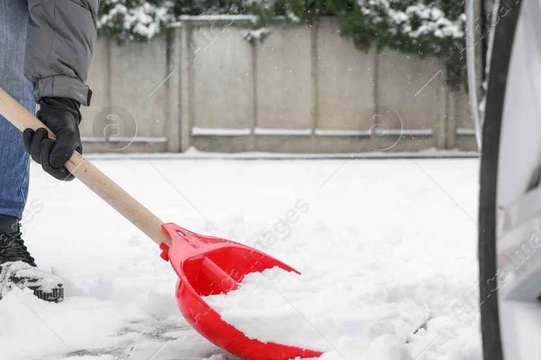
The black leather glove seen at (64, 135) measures 0.3 ft across.
